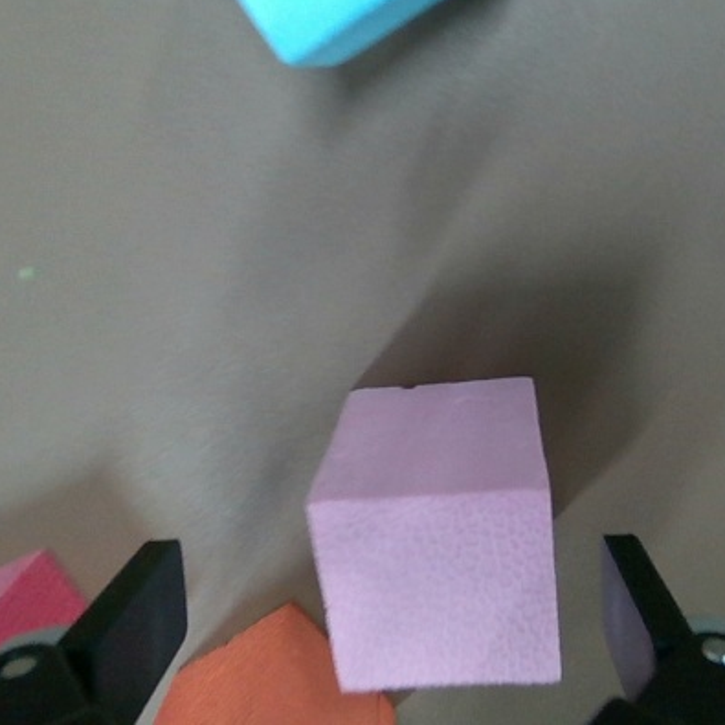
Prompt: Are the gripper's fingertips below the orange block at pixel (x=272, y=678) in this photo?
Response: No.

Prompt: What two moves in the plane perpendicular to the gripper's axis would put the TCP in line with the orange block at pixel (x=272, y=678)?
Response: Left 4.4 centimeters, then down 7.5 centimeters.

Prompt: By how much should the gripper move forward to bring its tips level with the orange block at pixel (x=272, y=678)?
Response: 5.8 centimeters.

